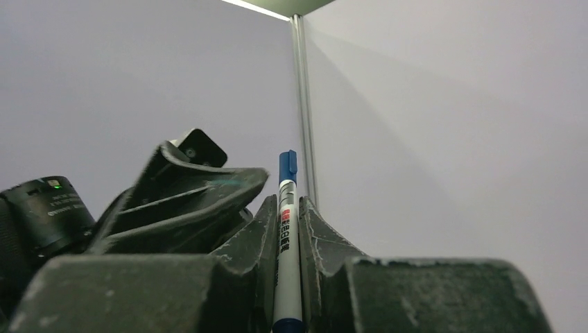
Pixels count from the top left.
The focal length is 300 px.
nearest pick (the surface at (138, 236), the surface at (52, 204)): The surface at (138, 236).
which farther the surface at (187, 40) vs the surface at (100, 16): The surface at (187, 40).
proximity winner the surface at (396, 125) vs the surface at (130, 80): The surface at (130, 80).
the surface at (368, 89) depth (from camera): 812 millimetres.
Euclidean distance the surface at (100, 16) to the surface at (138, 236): 661 millimetres.
